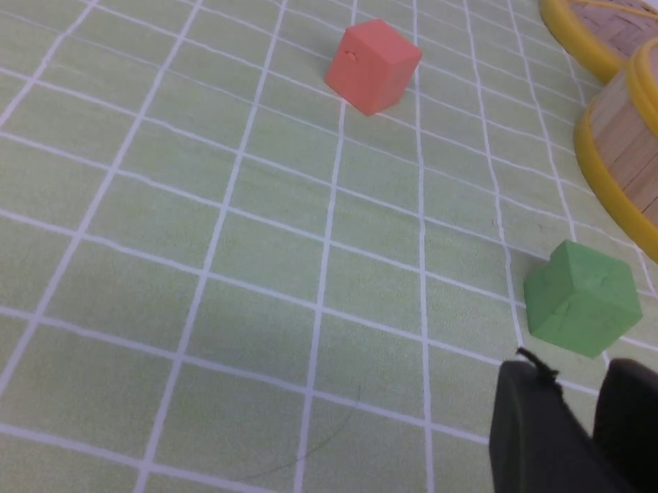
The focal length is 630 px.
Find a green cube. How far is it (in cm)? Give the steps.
Pixel: (582, 297)
Endpoints: (525, 278), (637, 322)
Span in pixels = √((637 − 525)² + (322 − 278)²) = 120 px
True span ≈ 5.4 cm
Distance = focal length × true span / span in pixels = 630 × 5.4 / 120 = 28.4 cm
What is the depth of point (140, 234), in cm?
24.7
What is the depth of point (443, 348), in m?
0.268
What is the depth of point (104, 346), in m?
0.210
